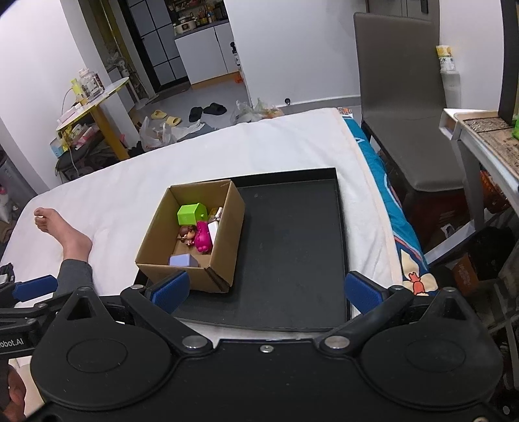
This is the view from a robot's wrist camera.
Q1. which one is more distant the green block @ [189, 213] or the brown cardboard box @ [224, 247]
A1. The green block.

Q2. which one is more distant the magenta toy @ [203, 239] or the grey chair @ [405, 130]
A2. The grey chair.

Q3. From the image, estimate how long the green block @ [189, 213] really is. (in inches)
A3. About 2.6 in.

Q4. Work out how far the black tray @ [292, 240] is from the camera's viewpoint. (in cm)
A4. About 46.9 cm.

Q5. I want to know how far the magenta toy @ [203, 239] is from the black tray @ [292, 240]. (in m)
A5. About 0.175 m.

